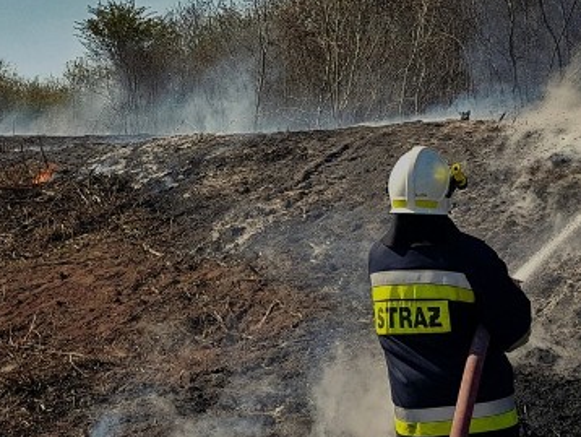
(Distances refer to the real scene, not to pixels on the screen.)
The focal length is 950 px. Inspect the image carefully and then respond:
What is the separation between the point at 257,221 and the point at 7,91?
26556mm

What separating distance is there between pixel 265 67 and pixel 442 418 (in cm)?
1890

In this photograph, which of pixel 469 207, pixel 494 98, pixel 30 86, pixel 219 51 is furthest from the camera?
pixel 30 86

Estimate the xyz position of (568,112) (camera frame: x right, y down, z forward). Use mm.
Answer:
(2710, -1039, 9420)

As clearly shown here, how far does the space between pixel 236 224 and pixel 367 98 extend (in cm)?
1112

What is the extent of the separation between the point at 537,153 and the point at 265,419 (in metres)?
3.98

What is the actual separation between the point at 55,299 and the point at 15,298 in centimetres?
45

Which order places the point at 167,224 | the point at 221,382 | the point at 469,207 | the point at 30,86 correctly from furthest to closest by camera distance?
1. the point at 30,86
2. the point at 167,224
3. the point at 469,207
4. the point at 221,382

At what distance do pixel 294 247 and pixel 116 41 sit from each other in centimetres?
2312

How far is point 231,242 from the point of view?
29.8 feet

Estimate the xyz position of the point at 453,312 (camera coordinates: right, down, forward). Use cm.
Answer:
(67, 39, 403)

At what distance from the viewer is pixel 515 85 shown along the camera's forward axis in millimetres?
14636

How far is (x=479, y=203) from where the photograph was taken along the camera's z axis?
27.2ft

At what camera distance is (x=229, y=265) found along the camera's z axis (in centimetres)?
862

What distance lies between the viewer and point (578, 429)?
5.51m

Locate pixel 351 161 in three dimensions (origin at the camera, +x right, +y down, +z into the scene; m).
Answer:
(0.62, -0.59, 9.82)

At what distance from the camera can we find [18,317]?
814 centimetres

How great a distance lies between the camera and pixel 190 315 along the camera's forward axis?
7713 millimetres

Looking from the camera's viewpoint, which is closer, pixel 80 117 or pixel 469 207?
pixel 469 207

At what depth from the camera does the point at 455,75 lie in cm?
1895

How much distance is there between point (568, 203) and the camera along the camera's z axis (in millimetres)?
7833

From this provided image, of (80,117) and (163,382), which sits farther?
(80,117)

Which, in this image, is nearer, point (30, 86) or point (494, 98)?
point (494, 98)
